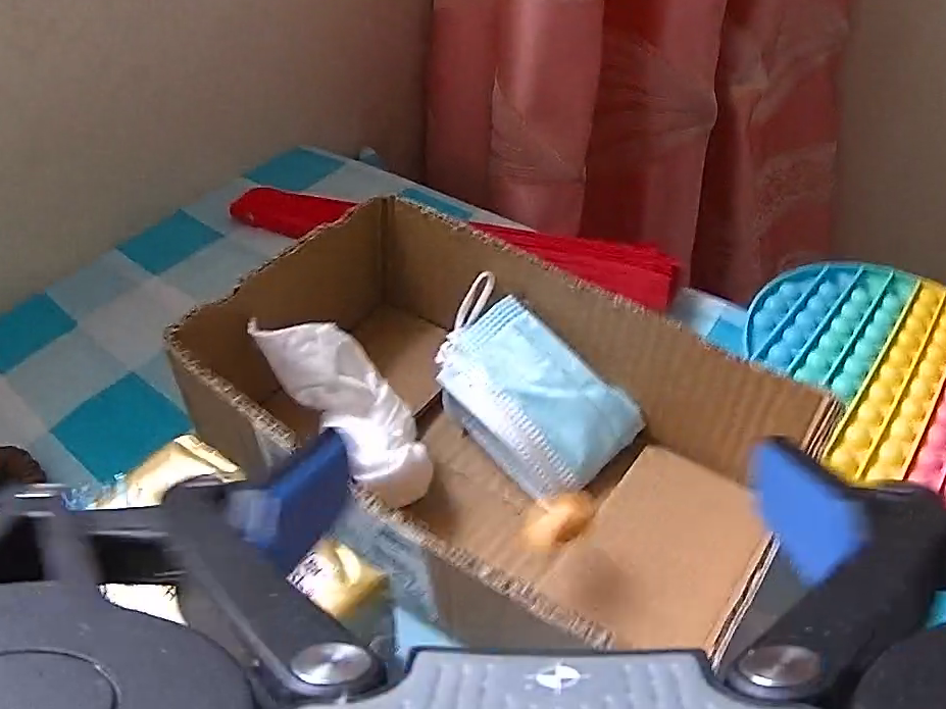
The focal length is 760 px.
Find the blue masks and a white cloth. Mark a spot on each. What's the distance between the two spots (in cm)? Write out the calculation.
Blue masks: pixel (539, 396), depth ≈ 30.8 cm
White cloth: pixel (345, 396), depth ≈ 28.1 cm
Difference in the image plane ≈ 7.4 cm
Depth difference = 30.8 − 28.1 = 2.7 cm
Straight-line distance = √(difference in the image plane² + depth difference²) = √(7.4² + 2.7²) = 7.9 cm
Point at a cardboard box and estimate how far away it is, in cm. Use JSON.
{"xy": [666, 549], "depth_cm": 28.5}
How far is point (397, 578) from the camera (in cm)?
24.0
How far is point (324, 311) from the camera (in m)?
0.341
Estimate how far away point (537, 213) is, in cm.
55.8
